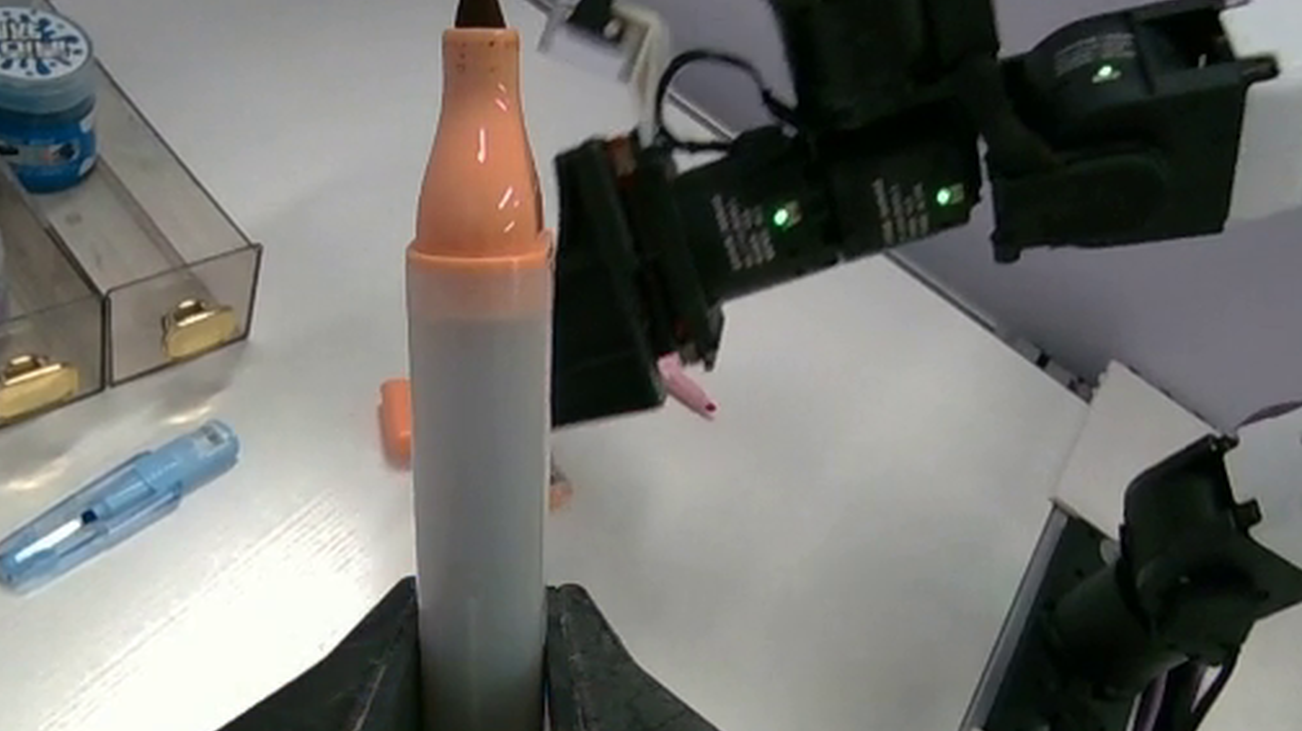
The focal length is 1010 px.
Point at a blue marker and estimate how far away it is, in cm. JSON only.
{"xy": [148, 486], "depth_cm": 45.0}
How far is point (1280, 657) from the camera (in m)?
0.642
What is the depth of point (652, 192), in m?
0.379
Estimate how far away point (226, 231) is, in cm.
49.2
